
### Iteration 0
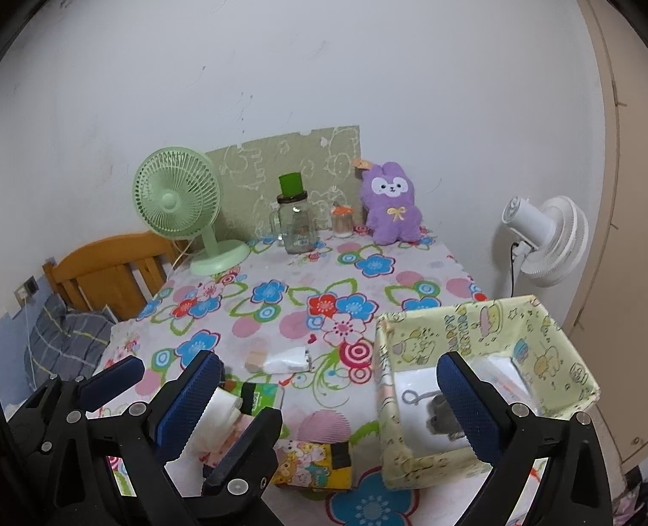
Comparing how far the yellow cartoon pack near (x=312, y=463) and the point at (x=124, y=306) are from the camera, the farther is the point at (x=124, y=306).

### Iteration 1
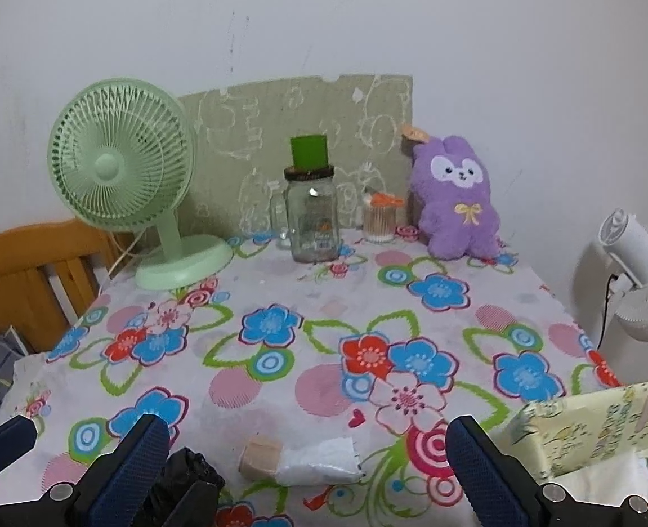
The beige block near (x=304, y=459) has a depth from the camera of 21 cm.
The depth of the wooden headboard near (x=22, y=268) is 62 cm.
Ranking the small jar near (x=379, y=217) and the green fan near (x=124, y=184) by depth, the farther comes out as the small jar.
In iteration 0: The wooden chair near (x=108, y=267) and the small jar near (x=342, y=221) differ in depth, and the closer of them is the small jar.
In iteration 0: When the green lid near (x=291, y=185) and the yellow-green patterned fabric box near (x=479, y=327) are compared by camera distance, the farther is the green lid.

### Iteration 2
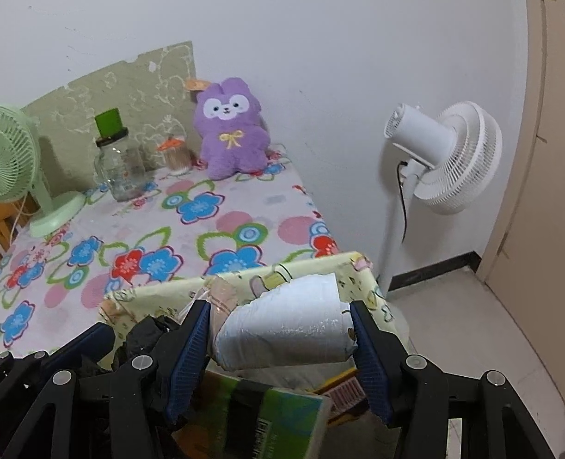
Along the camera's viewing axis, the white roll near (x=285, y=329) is 10 cm out.
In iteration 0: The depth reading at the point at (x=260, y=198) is 71 cm.
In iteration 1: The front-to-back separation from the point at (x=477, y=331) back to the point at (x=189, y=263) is 16 cm.
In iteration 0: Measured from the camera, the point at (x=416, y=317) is 24 cm away.
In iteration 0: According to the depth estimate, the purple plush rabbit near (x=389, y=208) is 59 cm from the camera.
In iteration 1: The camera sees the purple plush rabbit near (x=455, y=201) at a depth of 50 cm.
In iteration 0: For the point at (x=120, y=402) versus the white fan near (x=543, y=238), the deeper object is the white fan near (x=543, y=238).
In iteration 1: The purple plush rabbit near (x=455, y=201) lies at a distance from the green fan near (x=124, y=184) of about 46 cm.
